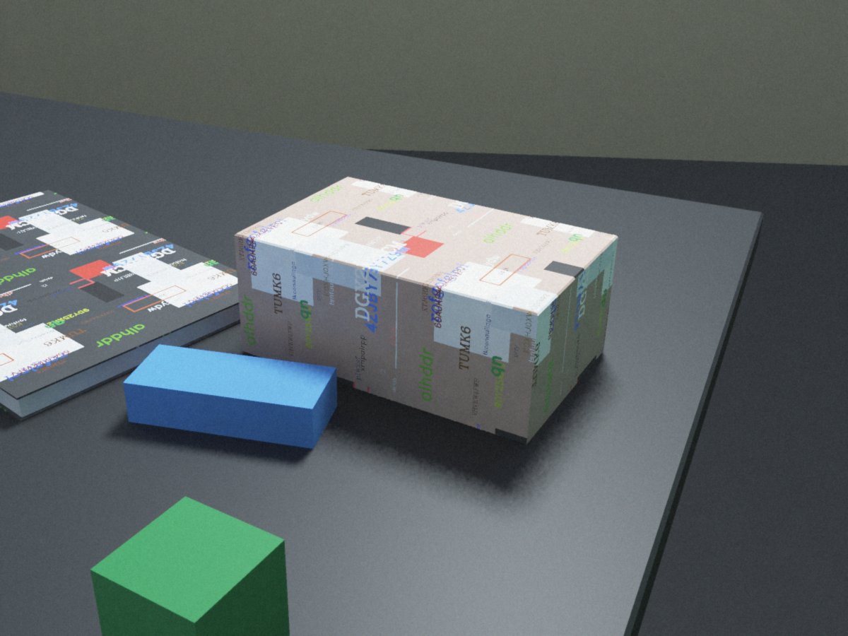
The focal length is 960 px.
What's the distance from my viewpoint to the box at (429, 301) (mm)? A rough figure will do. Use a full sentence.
The camera sees the box at (429, 301) at a depth of 424 mm.
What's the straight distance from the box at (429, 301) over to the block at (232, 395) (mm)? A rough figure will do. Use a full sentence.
distance from the box at (429, 301) to the block at (232, 395) is roughly 95 mm
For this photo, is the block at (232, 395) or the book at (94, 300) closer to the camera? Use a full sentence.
Of the block at (232, 395) and the book at (94, 300), the camera is closer to the block.
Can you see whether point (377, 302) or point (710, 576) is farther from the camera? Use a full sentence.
Of point (377, 302) and point (710, 576), the more remote from the camera is point (710, 576).
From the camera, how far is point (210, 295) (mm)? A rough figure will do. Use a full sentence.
The camera is separated from point (210, 295) by 526 mm.
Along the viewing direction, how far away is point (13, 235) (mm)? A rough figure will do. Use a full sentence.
Along the camera's viewing axis, point (13, 235) is 592 mm out.
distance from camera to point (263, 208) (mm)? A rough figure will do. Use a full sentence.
The estimated depth of point (263, 208) from the camera is 678 mm.
